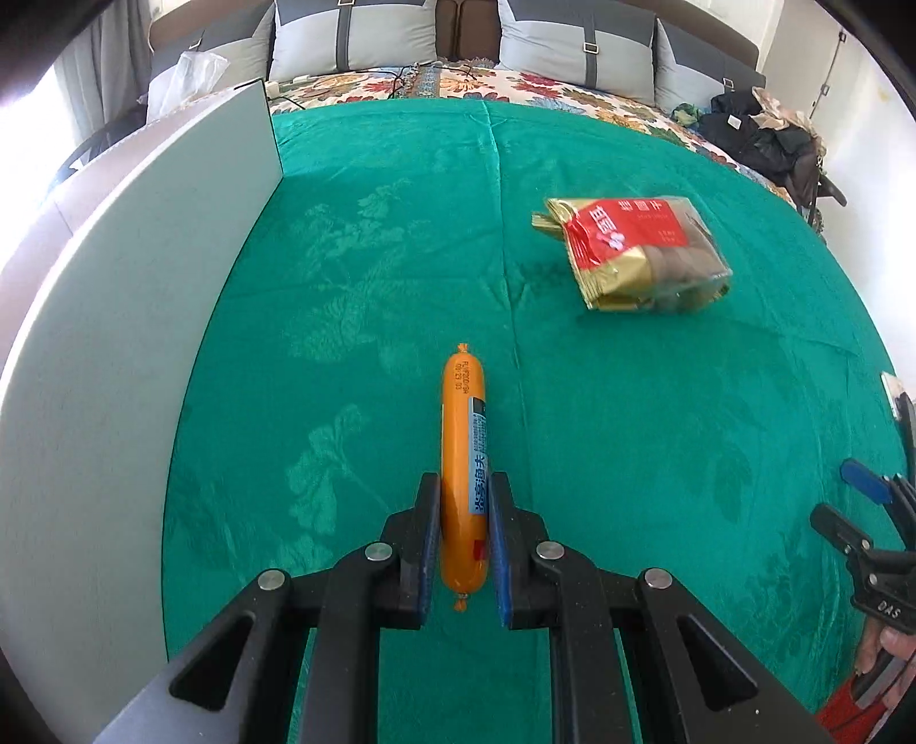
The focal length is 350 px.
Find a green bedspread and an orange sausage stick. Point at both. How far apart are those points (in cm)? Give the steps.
Green bedspread: at (372, 274), depth ≈ 18.4 cm
Orange sausage stick: at (462, 457), depth ≈ 11.0 cm
Gap in the image plane ≈ 10.0 cm
Depth gap = 18.4 − 11.0 = 7.4 cm
Straight-line distance = √(gap in the image plane² + depth gap²) = √(10.0² + 7.4²) = 12.4 cm
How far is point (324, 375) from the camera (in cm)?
15.4
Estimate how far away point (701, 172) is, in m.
0.333
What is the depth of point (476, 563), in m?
0.094
